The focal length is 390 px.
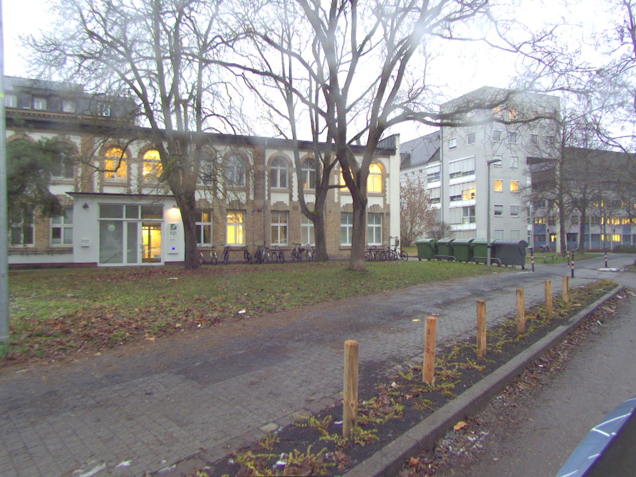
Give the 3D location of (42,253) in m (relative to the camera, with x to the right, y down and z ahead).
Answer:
(-14.02, 0.71, 19.10)

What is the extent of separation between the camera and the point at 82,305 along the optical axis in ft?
24.8

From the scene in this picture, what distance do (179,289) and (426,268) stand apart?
10.6 metres

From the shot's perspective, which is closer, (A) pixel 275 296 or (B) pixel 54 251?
(A) pixel 275 296

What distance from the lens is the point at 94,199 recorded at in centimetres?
1981

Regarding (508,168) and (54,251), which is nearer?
(54,251)

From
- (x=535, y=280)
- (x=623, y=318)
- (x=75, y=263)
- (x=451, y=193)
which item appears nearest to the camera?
(x=623, y=318)

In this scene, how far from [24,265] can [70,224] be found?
3346 mm

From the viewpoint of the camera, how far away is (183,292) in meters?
9.18

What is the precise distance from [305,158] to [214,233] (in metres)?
7.87

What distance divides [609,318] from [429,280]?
4869 millimetres

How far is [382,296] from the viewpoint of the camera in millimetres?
9163

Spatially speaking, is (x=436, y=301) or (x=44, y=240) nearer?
(x=436, y=301)

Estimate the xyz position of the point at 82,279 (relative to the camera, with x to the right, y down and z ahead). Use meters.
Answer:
(-7.94, 1.33, 12.76)

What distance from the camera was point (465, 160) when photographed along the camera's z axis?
177ft

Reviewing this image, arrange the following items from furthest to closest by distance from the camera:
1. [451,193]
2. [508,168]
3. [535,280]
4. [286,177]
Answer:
[451,193], [508,168], [286,177], [535,280]

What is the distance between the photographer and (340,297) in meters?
8.88

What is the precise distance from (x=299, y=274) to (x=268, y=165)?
44.6 feet

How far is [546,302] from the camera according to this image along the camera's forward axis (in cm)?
847

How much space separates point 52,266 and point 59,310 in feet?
49.1

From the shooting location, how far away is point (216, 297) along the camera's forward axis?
8.56m

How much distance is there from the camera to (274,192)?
83.9ft

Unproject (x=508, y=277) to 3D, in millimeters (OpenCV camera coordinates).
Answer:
(6412, 1254, 13923)
